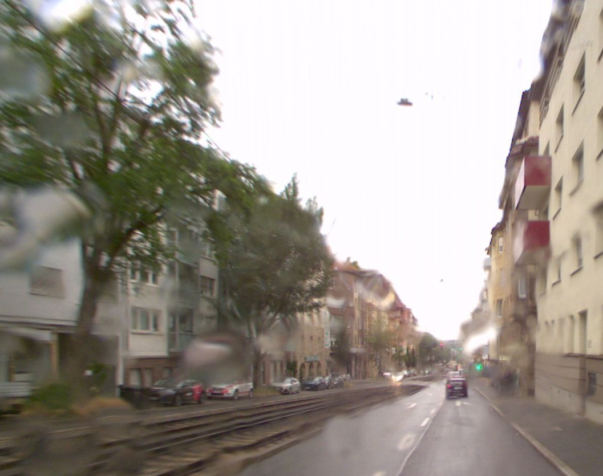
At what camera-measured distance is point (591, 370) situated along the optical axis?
1475cm

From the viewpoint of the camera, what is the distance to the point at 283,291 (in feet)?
130

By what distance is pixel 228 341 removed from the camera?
1775 inches

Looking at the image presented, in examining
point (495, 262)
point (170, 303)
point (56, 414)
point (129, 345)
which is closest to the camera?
point (56, 414)

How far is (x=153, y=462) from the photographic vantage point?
35.1ft

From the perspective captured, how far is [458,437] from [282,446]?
4491 mm

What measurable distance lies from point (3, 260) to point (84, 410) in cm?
739

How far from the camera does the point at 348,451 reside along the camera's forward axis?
428 inches

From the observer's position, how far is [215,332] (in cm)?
4481

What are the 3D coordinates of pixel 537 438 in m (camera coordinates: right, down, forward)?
(5.27, 4.36, 11.21)

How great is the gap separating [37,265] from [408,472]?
23.7 m

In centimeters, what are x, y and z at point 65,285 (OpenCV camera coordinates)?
(-1047, 251, 2951)

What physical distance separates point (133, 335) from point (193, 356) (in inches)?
279

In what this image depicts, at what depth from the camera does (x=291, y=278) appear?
128 ft

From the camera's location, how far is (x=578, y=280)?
17.5 metres

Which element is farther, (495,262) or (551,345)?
(495,262)

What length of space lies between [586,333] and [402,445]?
901 centimetres

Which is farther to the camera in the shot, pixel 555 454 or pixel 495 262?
pixel 495 262

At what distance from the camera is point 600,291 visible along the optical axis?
14.4 meters

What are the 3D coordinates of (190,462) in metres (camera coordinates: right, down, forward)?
(-2.11, 4.23, 10.80)

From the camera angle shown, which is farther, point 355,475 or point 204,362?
point 204,362

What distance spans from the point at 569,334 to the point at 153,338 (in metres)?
25.8

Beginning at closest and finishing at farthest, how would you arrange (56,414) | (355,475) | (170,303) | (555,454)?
(355,475) < (555,454) < (56,414) < (170,303)
